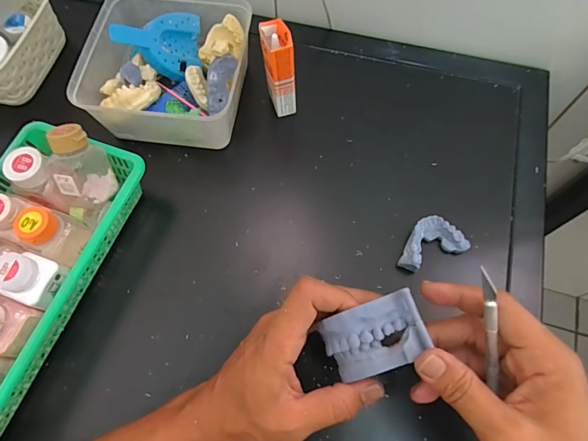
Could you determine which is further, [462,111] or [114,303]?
[462,111]

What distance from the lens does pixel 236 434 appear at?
279 mm

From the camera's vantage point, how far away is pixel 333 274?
0.392 metres

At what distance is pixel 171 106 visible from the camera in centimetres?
44.3

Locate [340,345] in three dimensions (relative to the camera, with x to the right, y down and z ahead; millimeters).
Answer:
(32, 84, 271)

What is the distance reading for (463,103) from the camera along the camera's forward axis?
0.469 m

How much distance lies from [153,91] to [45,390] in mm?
308

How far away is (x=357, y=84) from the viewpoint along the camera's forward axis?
18.85 inches

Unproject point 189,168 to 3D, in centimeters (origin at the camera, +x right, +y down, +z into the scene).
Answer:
(-11.5, -5.8, 44.2)

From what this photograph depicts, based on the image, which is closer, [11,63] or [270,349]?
[270,349]

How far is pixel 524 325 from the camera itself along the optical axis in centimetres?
24.7

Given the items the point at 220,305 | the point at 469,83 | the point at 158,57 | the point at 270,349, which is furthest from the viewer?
the point at 469,83

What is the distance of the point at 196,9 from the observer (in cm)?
45.0

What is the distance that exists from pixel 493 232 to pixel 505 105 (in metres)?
0.165

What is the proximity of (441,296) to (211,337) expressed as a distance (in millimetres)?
210

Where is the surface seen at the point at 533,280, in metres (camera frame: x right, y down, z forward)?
(0.230, 0.057, 0.385)

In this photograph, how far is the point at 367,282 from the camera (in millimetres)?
390

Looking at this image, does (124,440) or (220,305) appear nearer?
(124,440)

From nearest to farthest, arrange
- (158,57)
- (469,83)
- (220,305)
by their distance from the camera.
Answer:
(220,305) → (158,57) → (469,83)

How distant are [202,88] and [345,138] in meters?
0.166

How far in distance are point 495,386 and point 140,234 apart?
349mm

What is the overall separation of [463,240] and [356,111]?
188 mm

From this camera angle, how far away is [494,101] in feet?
1.538
